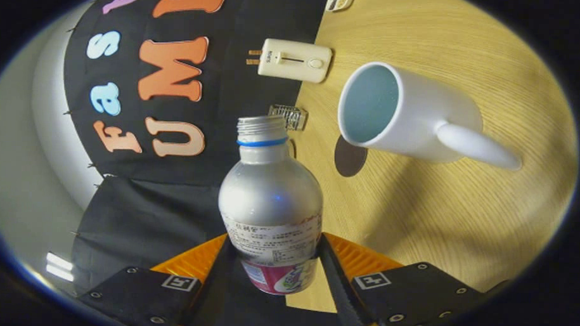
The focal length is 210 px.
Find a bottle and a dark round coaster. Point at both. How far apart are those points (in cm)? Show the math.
Bottle: pixel (272, 201), depth ≈ 9.8 cm
Dark round coaster: pixel (350, 155), depth ≈ 33.0 cm
Gap across the image ≈ 14.0 cm
Depth gap = 33.0 - 9.8 = 23.2 cm
Straight-line distance = √(gap across the image² + depth gap²) = √(14.0² + 23.2²) = 27.1 cm
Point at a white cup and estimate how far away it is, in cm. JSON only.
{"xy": [407, 115], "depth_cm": 10.1}
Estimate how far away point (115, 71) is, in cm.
67.8
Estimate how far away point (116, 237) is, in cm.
101.7
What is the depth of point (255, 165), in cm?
10.6
